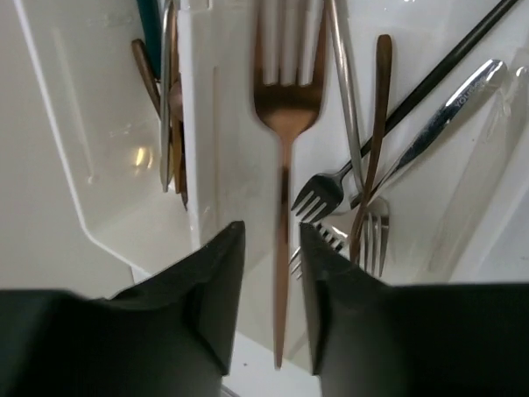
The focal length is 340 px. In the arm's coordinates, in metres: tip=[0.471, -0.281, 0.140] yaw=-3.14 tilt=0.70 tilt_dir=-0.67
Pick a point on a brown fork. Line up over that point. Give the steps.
Brown fork: pixel (289, 109)
Where the gripper would land: (355, 158)
Offset right in the picture: about -0.049 m
Offset up in the picture: about 0.025 m
Picture right, in the arm's axes = (cos(yaw), sin(yaw)) = (cos(-3.14), sin(-3.14)) = (-1.000, -0.002)
Picture up, in the arm's axes = (-sin(yaw), cos(yaw)) = (0.002, -1.000)
Move = offset right * picture right + offset up * picture up = -0.049 * (-1.000, -0.002) + 0.025 * (0.002, -1.000) = (0.049, -0.025) m
New position = tip + move = (0.471, -0.281) + (0.049, -0.025) = (0.520, -0.306) m
Distance to move = sqrt(0.049^2 + (-0.025)^2) = 0.055 m
Lined up to begin with (within 0.02 m)? 0.055 >= 0.02, so no
